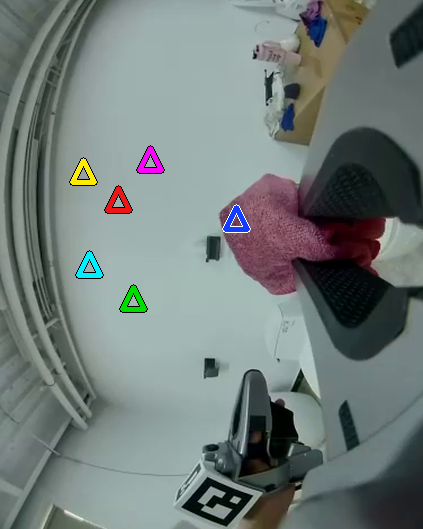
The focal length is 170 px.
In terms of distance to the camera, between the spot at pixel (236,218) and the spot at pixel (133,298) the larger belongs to the spot at pixel (133,298).
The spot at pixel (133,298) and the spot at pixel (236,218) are 56 inches apart.
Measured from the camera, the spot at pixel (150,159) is 39 inches away.
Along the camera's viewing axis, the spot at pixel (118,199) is 43 inches out.
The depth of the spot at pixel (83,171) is 40 inches.
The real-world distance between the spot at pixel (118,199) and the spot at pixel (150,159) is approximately 15 inches.
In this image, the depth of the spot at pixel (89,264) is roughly 49 inches.
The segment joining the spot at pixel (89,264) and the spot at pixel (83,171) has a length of 29 inches.
